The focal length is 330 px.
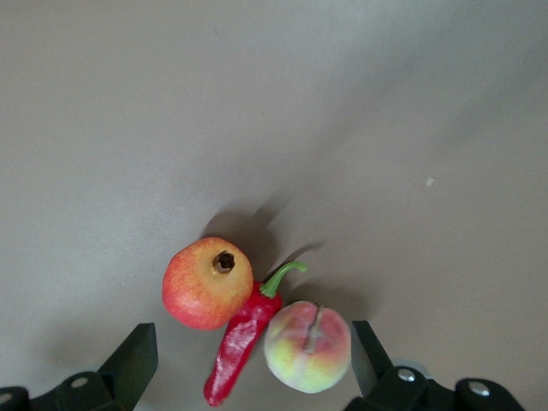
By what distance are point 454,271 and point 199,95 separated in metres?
0.282

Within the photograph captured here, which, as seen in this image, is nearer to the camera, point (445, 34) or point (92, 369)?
point (445, 34)

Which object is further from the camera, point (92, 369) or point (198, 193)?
point (92, 369)

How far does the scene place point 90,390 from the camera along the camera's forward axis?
0.325 ft

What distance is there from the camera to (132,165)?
0.303 m

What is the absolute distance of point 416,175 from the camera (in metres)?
0.284

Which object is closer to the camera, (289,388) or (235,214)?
(235,214)

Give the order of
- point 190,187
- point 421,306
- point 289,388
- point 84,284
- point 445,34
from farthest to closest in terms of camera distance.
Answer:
point 289,388
point 84,284
point 421,306
point 190,187
point 445,34

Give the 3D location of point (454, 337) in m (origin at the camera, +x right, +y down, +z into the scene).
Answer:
(0.182, 0.134, 0.335)

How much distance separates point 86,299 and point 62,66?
0.772 ft

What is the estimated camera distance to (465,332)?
1.089ft

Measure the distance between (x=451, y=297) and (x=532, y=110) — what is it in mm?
178

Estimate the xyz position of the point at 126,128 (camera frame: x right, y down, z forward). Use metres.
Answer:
(-0.133, -0.069, 0.292)

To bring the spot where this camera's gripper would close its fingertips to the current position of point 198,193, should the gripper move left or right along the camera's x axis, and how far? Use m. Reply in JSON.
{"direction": "left", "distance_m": 0.061}

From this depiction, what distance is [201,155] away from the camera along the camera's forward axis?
295mm

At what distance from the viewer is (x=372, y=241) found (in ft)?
1.010

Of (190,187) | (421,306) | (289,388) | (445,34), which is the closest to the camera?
(445,34)

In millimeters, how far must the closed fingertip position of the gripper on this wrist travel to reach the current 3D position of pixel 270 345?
145

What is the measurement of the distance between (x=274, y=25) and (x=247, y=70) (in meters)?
0.040

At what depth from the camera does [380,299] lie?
0.328 meters

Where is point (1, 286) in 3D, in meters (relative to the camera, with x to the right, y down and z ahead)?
(-0.302, 0.088, 0.361)

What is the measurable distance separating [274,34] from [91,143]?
0.619 ft

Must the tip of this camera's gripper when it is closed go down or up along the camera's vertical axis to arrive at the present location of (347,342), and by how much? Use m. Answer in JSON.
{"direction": "down", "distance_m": 0.063}

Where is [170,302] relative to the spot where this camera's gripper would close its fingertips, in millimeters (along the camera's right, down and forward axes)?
(-73, 16, 98)

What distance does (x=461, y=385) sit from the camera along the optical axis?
9.7 centimetres

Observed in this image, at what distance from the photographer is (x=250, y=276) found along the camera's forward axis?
0.286 meters

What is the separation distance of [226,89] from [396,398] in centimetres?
24.8
